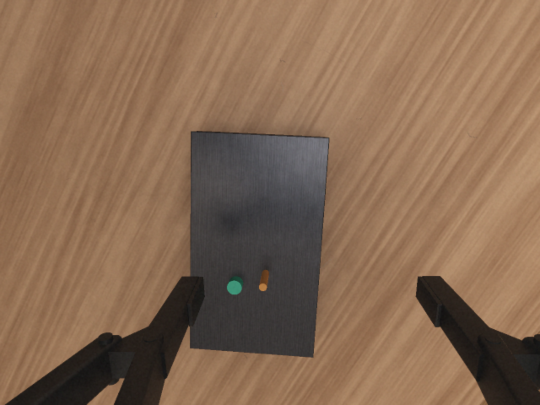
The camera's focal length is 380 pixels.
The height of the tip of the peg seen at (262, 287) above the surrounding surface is 2.1 centimetres.
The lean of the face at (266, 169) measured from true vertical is 90 deg.
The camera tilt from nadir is 11 deg.
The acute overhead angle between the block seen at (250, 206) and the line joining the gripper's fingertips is 86 deg.
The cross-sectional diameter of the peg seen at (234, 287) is 0.9 centimetres.
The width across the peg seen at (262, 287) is 0.4 centimetres.
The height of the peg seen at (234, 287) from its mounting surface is 0.7 centimetres.
